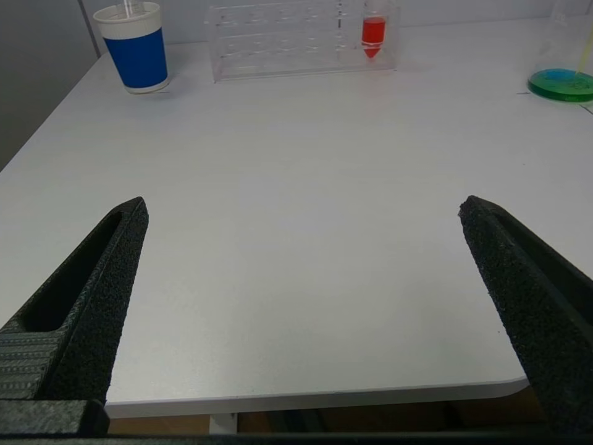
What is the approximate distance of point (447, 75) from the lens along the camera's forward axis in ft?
1.68

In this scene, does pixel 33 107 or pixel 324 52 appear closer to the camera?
pixel 324 52

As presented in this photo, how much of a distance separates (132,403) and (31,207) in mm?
223

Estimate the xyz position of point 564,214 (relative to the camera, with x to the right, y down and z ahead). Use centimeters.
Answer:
(20.3, -0.6, 31.2)

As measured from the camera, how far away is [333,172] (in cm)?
36.0

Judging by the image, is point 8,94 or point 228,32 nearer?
point 228,32

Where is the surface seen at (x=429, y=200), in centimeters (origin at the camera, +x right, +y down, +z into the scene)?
(10.7, -1.8, 32.8)

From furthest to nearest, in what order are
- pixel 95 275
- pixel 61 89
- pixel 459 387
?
pixel 61 89, pixel 459 387, pixel 95 275

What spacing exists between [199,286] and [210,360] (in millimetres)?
56

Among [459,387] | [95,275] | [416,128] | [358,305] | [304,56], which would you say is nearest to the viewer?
[95,275]

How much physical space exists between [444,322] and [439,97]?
1.019ft

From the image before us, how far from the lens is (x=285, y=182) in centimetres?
35.1

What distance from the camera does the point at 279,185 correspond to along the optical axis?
0.35 metres

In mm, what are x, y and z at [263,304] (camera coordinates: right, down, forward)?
(-22, 53, 256)

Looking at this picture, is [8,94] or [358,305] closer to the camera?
[358,305]

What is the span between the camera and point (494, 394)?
0.22 meters

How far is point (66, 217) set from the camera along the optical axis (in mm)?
326

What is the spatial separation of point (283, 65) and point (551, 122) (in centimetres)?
32.1

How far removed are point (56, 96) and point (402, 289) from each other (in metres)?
0.79

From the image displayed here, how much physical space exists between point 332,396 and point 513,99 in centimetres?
40.2

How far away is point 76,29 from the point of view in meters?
0.67

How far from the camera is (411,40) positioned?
2.013 feet

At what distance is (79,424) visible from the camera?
5.5 cm
